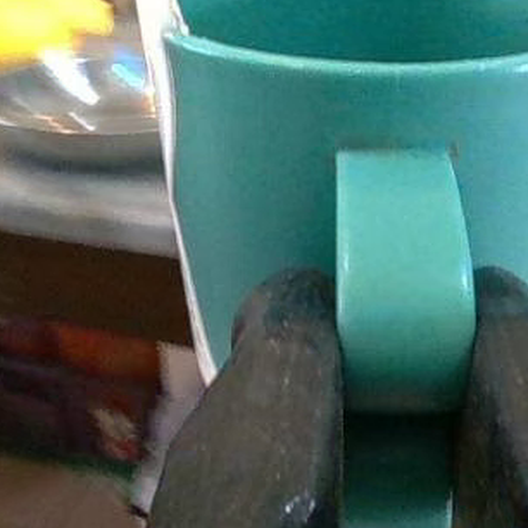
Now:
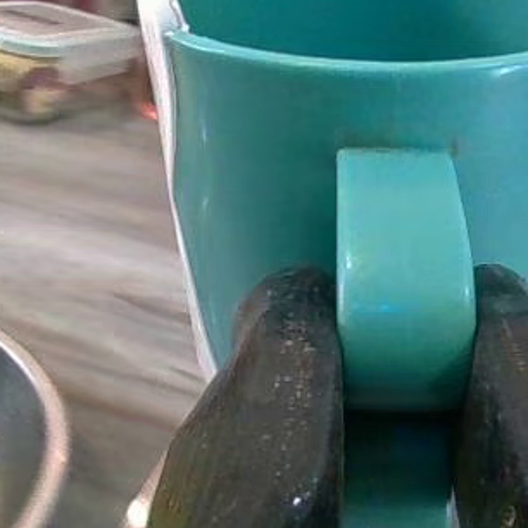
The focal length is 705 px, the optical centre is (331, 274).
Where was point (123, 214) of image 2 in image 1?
hidden
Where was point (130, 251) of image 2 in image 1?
hidden
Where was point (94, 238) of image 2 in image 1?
hidden
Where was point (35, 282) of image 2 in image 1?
hidden
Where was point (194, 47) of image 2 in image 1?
on the gripper
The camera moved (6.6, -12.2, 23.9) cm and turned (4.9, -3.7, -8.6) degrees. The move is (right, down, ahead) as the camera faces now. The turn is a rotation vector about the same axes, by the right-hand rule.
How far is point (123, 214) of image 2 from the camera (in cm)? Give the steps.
Same point in image 1: hidden, so can't triangulate
Estimated depth ~ 40.4 cm
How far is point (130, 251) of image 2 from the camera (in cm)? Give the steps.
Same point in image 1: hidden, so can't triangulate
Estimated depth ~ 36.4 cm
